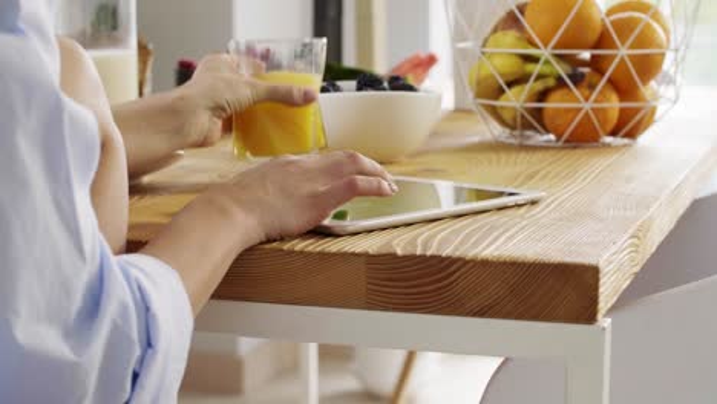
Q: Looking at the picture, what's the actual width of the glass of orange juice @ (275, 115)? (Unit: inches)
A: Approximately 3.4 in.
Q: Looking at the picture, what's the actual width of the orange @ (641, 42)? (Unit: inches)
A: Approximately 3.5 in.
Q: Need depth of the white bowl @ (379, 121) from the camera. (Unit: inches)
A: Looks like 81.6 in.
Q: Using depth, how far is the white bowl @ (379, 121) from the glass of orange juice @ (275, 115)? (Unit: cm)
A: About 12.1 cm.
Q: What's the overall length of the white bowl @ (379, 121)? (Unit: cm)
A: Somewhere around 12.2 cm.
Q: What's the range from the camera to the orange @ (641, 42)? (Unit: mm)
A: Its depth is about 2182 mm.
